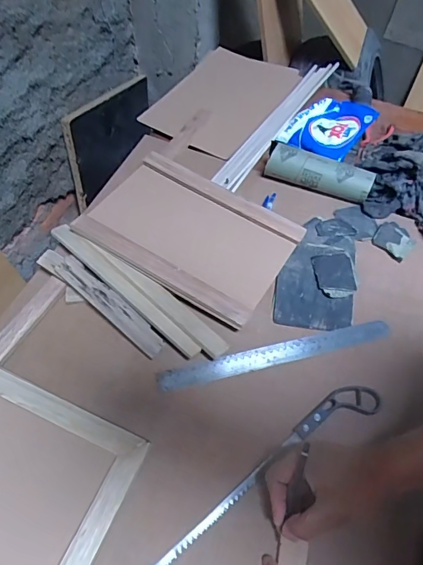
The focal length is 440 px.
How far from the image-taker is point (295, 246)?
2.226ft

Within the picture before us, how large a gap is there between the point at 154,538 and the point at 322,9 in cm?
109.3

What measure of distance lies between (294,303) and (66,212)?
799 mm

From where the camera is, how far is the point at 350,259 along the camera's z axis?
0.67 meters

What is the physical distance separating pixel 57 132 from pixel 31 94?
0.13 meters

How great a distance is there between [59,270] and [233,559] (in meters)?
0.42

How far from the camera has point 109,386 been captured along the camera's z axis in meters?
0.57

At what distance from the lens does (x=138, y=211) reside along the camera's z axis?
2.242 feet

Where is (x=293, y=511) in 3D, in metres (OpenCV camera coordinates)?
(0.085, 0.239, 0.456)

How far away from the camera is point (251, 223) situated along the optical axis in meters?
0.69

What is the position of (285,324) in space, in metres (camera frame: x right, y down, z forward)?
(0.104, 0.059, 0.617)

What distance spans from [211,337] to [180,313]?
0.185 feet

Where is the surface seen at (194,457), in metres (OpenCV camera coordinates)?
(-0.021, 0.216, 0.542)

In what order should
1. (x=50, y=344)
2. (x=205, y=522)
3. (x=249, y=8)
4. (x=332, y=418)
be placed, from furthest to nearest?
(x=249, y=8)
(x=50, y=344)
(x=332, y=418)
(x=205, y=522)

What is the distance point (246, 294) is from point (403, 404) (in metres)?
0.25

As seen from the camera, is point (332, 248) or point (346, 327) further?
point (332, 248)

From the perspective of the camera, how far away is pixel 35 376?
57.3cm

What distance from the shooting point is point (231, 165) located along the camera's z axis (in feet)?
2.52

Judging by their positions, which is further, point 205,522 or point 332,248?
point 332,248

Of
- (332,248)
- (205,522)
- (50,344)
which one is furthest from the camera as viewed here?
(332,248)

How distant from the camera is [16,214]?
1.03 metres

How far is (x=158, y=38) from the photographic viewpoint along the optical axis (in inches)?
44.86
